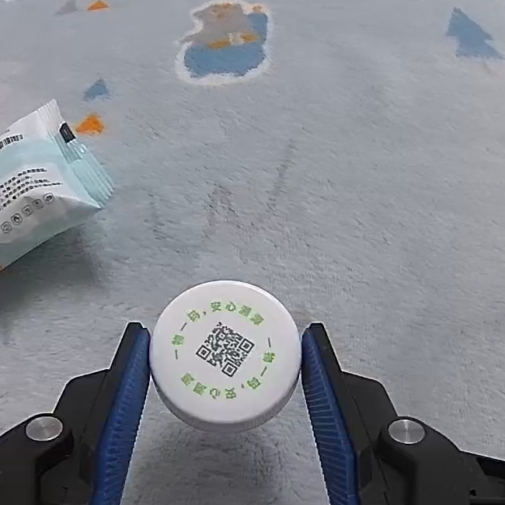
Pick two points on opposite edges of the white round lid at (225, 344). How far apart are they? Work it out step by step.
Actual size ≈ 3.8 cm
Edges: (225, 280), (225, 431)
Size in pixels = 431 − 280 = 151 px
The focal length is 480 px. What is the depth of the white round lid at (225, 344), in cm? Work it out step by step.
Depth = focal length × actual size ÷ size in pixels = 480 × 3.8 ÷ 151 = 12.1 cm
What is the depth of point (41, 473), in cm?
6.7
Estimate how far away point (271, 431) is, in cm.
14.6
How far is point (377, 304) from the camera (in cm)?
16.5
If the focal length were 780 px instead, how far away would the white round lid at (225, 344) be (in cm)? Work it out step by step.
Depth = focal length × actual size ÷ size in pixels = 780 × 3.8 ÷ 151 = 19.6 cm
